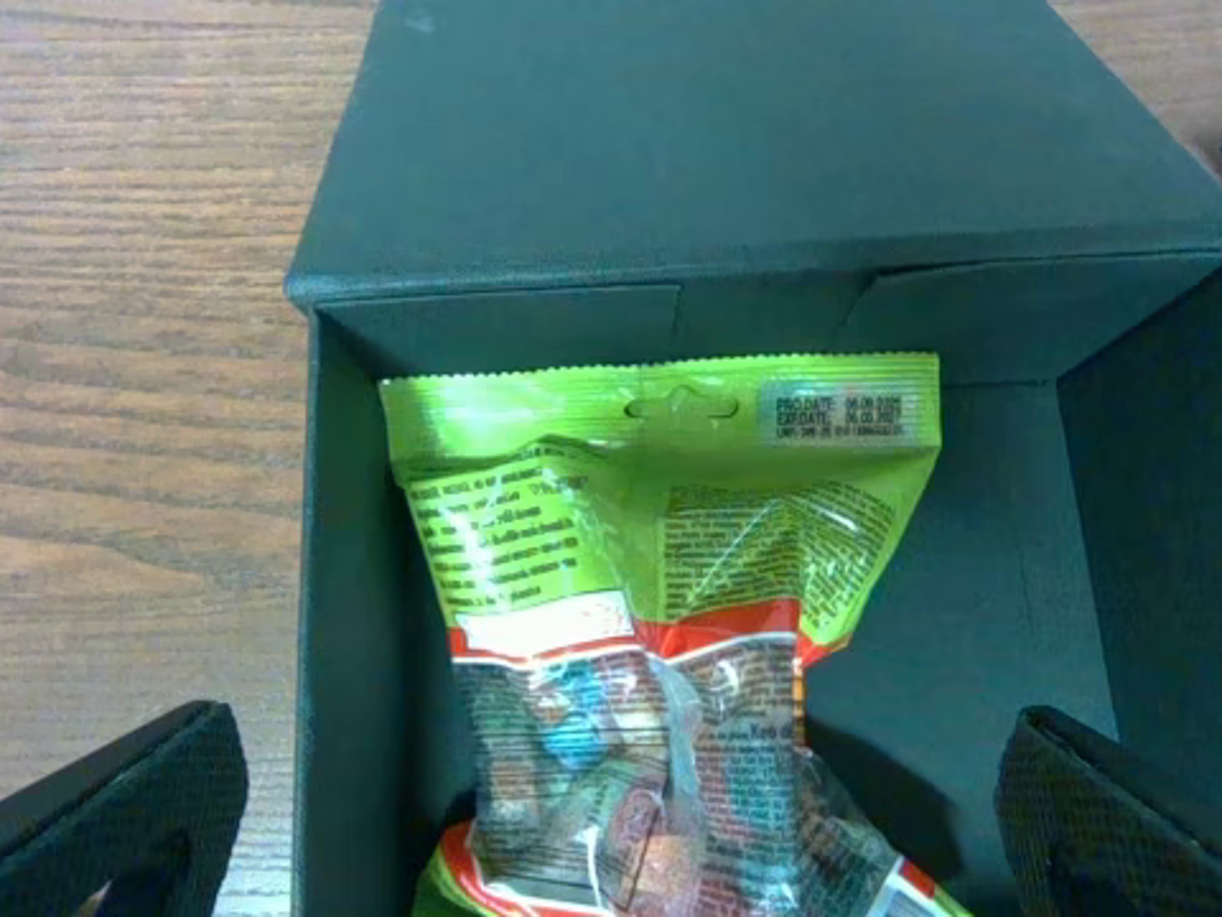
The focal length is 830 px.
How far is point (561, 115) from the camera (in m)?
0.207
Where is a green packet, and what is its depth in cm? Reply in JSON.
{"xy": [663, 508], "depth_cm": 19.7}
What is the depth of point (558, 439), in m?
0.216
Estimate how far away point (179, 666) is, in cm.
23.2
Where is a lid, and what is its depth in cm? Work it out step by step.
Location: (594, 141)
Endpoints: (331, 153), (1139, 105)
Span in the image = √((1139 − 331)² + (153 − 105)²) = 809 px
Physical span ≈ 19.7 cm
Depth = focal length × physical span / span in the image = 830 × 19.7 / 809 = 20.2 cm
